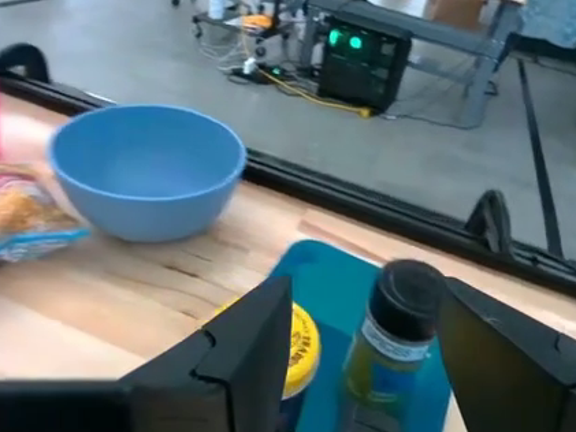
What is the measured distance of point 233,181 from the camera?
357 mm

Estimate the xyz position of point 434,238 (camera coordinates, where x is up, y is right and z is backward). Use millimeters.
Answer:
(-23, 148, -439)

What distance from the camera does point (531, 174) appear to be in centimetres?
257.3

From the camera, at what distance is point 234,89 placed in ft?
9.19

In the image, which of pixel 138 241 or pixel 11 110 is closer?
pixel 138 241

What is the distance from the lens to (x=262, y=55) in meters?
3.21

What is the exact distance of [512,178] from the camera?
2.49 m

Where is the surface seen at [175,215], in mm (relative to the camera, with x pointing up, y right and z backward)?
(1, -82, -336)

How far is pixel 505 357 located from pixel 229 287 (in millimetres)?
304

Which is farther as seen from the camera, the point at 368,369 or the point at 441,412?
the point at 368,369

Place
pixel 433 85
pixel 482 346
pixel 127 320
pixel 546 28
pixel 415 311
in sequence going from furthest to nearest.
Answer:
pixel 546 28, pixel 433 85, pixel 127 320, pixel 415 311, pixel 482 346

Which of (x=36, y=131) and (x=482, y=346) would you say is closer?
(x=482, y=346)

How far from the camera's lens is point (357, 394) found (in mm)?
269

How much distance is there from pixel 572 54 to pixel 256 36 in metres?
3.90

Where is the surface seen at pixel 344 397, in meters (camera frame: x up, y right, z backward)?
(-0.115, 0.036, -0.280)

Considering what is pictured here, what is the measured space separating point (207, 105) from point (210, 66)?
59.5 centimetres

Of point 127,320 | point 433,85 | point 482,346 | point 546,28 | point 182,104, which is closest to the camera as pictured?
point 482,346

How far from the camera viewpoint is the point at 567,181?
258.5 centimetres

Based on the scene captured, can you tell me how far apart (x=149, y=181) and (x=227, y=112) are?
220.2cm

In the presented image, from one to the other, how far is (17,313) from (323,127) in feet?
7.84

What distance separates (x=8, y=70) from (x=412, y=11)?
9.629ft

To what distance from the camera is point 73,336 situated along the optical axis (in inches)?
12.07

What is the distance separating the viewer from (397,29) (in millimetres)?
2635
